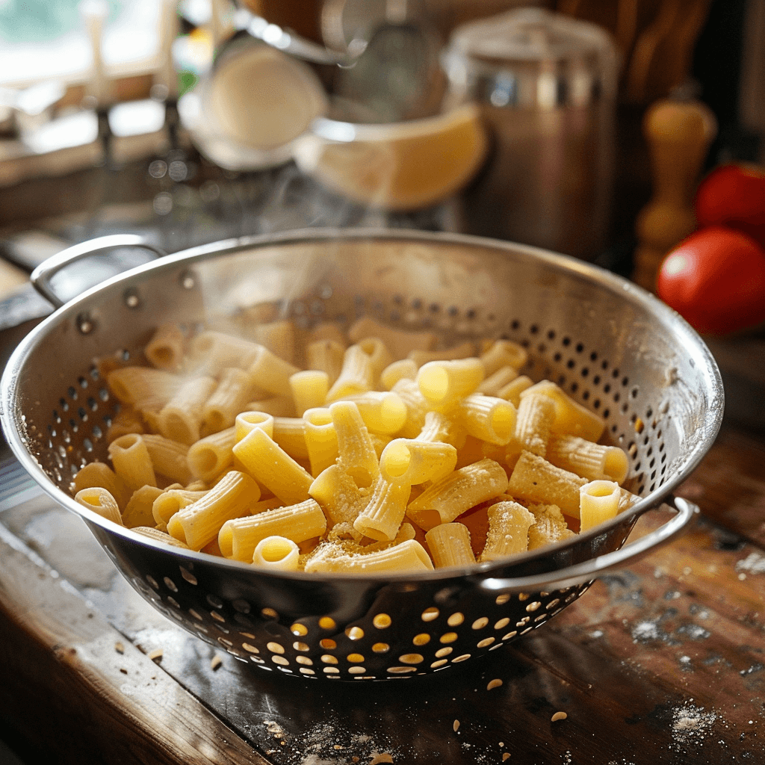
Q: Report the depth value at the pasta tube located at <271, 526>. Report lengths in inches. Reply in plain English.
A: The camera is separated from the pasta tube located at <271, 526> by 21.1 in.
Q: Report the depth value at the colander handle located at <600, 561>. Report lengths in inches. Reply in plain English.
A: The camera is separated from the colander handle located at <600, 561> by 18.2 in.
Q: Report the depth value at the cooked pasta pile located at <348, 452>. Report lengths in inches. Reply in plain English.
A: The camera is separated from the cooked pasta pile located at <348, 452> by 22.5 in.
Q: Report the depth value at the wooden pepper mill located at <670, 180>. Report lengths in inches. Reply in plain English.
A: The camera is separated from the wooden pepper mill located at <670, 180> by 35.4 in.
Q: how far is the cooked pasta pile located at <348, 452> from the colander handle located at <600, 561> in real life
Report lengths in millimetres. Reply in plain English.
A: A straight line from the colander handle located at <600, 561> to the cooked pasta pile located at <348, 452> would be 147 mm long.
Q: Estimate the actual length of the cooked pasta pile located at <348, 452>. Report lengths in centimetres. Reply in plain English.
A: End to end, the cooked pasta pile located at <348, 452> spans about 24.5 cm.
